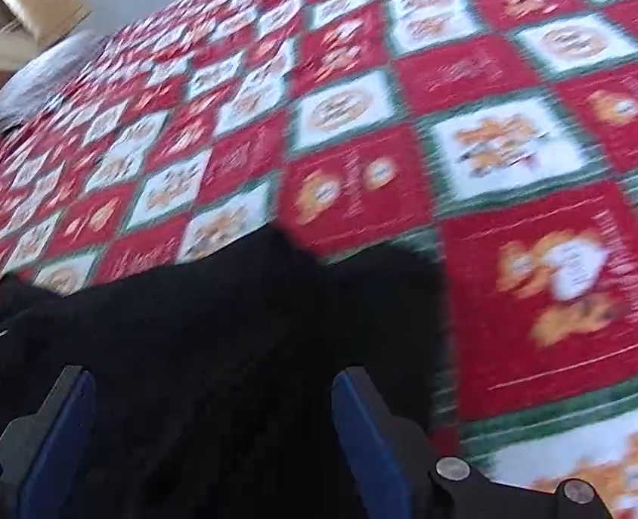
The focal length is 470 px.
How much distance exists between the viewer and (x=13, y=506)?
0.186ft

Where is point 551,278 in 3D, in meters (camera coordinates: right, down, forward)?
(0.099, 0.008, 0.178)

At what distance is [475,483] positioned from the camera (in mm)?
74

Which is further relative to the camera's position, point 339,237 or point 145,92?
point 145,92

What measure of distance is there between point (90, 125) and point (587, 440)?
2.394 feet

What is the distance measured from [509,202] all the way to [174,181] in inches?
11.53

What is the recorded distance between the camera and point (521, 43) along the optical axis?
301 mm

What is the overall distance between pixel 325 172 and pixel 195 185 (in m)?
0.133

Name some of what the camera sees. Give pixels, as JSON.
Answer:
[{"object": "pants", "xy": [228, 398]}]

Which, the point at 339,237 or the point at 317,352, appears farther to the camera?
the point at 339,237

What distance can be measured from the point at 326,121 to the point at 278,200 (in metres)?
0.083

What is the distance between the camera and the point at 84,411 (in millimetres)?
98

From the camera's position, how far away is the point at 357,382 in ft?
0.353

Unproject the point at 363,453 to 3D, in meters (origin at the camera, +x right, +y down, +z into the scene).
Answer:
(0.011, 0.042, 0.095)

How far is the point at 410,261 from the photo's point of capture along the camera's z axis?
210 mm

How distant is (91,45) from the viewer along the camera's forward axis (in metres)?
1.306

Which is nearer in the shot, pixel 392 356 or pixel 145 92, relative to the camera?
pixel 392 356

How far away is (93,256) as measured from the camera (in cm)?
36.5
